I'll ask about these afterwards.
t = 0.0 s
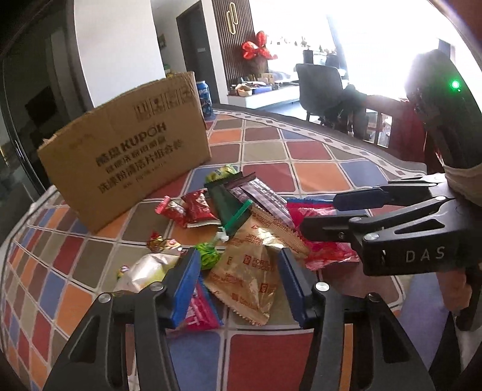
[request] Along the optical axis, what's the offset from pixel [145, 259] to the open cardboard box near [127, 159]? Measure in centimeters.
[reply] Relative to the camera, the open cardboard box near [127, 159] is deeper than pixel [145, 259] by 6.5cm.
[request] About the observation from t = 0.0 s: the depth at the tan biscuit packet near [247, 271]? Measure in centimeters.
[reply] The distance between the lens and the tan biscuit packet near [247, 271] is 12.7cm.
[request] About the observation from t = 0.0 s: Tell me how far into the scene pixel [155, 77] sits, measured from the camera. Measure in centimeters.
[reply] The range from the camera to pixel [155, 77] is 105.5cm.
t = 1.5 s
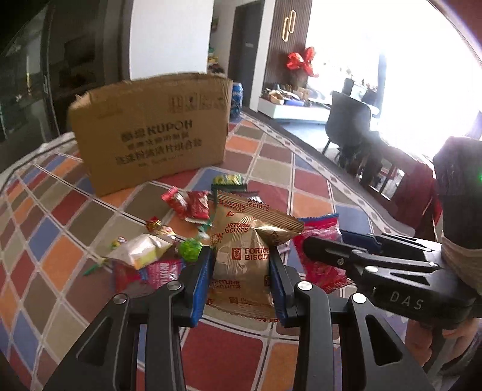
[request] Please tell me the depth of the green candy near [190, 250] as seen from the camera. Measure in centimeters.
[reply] In this image, the depth of the green candy near [190, 250] is roughly 17.6cm.
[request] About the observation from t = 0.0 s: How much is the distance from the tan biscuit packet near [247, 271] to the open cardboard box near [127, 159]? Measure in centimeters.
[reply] Measured point to point, the tan biscuit packet near [247, 271] and the open cardboard box near [127, 159] are 19.6cm apart.
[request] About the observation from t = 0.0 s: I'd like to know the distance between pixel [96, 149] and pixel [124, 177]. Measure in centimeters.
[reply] The straight-line distance between pixel [96, 149] and pixel [124, 177] is 5.7cm.
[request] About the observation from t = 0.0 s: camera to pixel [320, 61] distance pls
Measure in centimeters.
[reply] Pixel [320, 61] is at a depth of 272.7cm.
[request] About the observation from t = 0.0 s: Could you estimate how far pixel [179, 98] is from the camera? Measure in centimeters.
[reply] Pixel [179, 98] appears at a camera distance of 20.5cm.
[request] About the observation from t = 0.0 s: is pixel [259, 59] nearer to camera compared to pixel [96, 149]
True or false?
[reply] false
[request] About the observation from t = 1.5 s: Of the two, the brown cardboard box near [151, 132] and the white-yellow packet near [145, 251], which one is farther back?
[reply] Of the two, the brown cardboard box near [151, 132] and the white-yellow packet near [145, 251], the farther is the brown cardboard box.
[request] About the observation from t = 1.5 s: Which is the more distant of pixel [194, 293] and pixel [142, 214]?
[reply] Seen from the camera, of pixel [194, 293] and pixel [142, 214] the further one is pixel [142, 214].
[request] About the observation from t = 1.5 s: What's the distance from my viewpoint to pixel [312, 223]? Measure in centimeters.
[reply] From the lens, pixel [312, 223] is about 14.7cm away.
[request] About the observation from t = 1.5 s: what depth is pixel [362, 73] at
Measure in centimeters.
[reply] The camera sees pixel [362, 73] at a depth of 245.2cm.
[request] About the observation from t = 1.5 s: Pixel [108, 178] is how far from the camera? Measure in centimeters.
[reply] Looking through the camera, pixel [108, 178] is about 22.2cm away.
